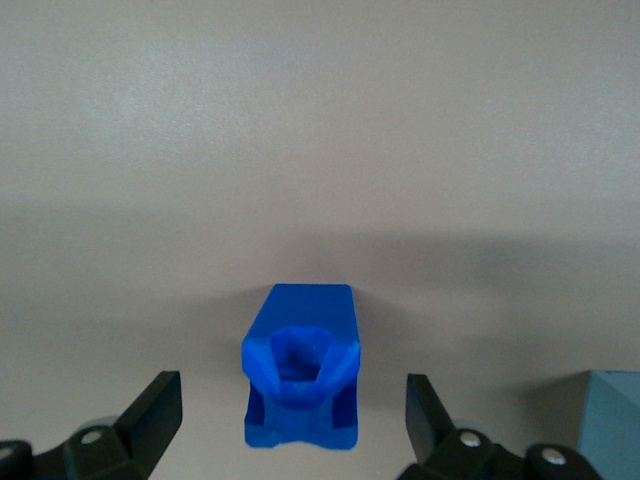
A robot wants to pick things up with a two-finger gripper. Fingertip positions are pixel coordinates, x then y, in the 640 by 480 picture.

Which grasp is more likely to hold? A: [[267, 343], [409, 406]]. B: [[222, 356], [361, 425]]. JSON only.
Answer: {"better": "B", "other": "finger_hits_object"}

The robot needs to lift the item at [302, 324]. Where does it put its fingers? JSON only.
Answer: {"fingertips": [[225, 366], [380, 365]]}

